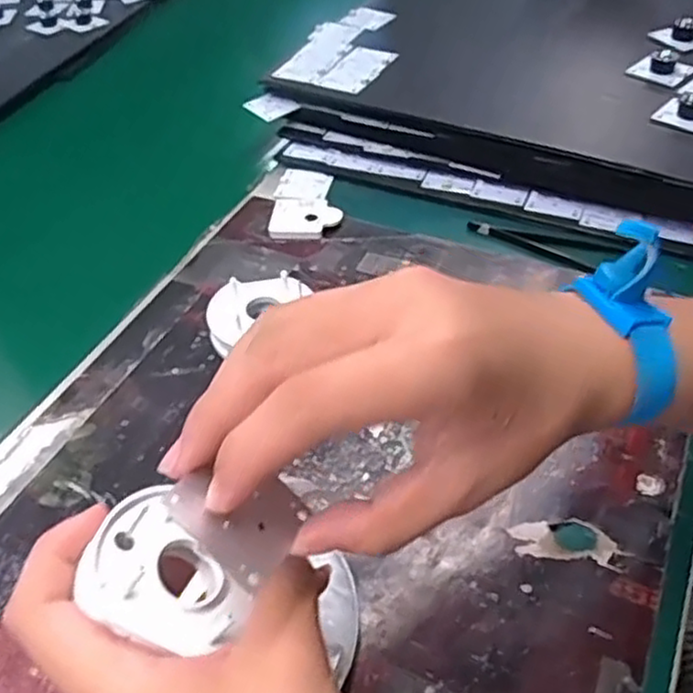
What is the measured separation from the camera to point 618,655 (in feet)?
1.11

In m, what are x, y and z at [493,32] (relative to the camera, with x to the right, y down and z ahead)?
(0.141, -0.300, 0.677)

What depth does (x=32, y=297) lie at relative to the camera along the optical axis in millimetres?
879

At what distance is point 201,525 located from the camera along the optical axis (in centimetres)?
22.5

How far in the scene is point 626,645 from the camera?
34.0cm

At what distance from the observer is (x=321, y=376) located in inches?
8.19

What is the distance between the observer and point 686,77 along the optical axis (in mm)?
602

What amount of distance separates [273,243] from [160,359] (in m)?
0.14

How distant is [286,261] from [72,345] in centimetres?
48.7

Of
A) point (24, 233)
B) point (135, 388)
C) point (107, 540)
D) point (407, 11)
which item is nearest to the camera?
point (107, 540)

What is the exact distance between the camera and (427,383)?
207mm

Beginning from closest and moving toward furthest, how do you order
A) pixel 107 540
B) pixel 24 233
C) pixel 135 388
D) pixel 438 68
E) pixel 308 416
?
pixel 308 416 < pixel 107 540 < pixel 135 388 < pixel 438 68 < pixel 24 233

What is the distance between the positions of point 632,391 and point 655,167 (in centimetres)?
31.5

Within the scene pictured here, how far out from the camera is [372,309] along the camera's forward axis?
222 mm

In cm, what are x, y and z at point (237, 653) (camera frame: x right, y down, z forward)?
(-3.4, 9.6, 22.5)

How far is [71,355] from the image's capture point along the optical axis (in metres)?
0.92

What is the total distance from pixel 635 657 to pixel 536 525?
0.248ft

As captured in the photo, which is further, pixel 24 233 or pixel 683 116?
pixel 24 233

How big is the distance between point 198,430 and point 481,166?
42.3 cm

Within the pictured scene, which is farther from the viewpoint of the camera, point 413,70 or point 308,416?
point 413,70

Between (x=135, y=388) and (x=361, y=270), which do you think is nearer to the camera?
(x=135, y=388)

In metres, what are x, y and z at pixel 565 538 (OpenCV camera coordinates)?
(0.115, 0.101, 0.378)

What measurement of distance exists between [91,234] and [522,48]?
1.843 ft
